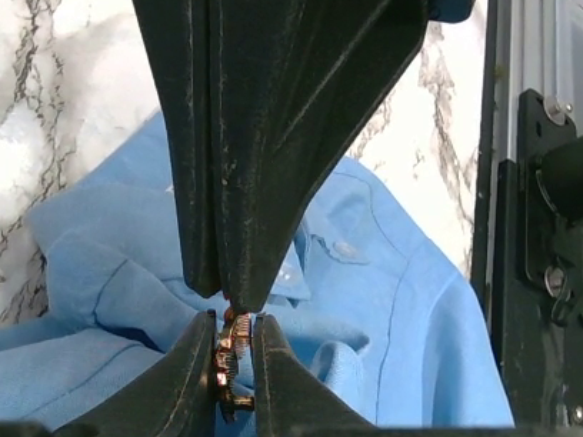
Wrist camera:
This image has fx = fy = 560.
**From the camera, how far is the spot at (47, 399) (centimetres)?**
12.7 cm

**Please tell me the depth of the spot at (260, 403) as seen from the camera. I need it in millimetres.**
87 mm

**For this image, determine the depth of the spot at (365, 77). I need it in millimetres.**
134 mm

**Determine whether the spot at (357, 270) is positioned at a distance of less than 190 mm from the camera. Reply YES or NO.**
NO

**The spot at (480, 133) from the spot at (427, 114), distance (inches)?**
2.5 in

